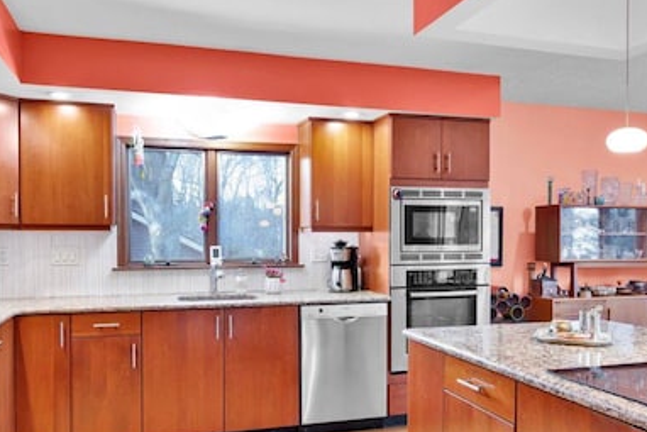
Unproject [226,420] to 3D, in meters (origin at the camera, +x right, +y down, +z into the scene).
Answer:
(-0.63, 1.34, 3.65)

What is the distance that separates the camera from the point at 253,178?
4508 millimetres

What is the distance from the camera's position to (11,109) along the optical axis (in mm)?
3585

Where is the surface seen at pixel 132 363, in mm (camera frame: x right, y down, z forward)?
(-1179, 914, 3479)

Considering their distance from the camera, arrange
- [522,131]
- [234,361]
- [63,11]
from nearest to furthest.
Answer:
1. [63,11]
2. [234,361]
3. [522,131]

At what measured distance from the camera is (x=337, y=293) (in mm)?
4165

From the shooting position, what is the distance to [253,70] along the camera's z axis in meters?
3.76

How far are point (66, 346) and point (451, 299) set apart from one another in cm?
262

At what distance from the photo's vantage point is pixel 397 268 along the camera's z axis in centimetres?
405

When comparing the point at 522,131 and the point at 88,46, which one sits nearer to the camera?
the point at 88,46

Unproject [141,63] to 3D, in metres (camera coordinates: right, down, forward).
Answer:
(-1.15, -0.97, 3.56)

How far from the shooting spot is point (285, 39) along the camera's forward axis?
3614mm

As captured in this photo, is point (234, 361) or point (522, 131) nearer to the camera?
point (234, 361)

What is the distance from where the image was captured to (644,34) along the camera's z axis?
13.2 feet

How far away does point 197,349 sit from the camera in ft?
11.8

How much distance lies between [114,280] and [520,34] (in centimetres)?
332

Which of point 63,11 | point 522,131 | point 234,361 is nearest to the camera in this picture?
point 63,11

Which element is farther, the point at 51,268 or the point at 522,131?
the point at 522,131

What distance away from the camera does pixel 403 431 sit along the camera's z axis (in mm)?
3938

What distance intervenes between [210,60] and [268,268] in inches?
64.4

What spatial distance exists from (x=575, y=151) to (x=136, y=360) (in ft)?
14.9

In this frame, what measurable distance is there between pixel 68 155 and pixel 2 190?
1.47ft

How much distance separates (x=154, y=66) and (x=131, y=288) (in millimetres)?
1631
